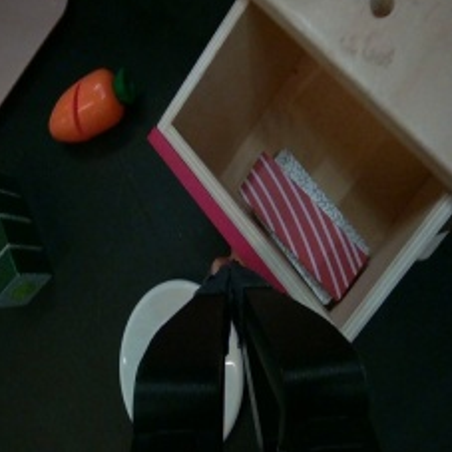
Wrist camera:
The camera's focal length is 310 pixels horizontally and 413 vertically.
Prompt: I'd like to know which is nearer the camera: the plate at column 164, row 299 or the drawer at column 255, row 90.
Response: It's the drawer.

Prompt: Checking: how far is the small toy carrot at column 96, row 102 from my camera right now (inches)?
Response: It's about 9.9 inches away.

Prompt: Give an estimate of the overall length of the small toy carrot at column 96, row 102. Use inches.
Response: 3.0 inches.

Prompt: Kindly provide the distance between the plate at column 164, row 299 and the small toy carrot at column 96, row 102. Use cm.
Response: It's about 13.1 centimetres.

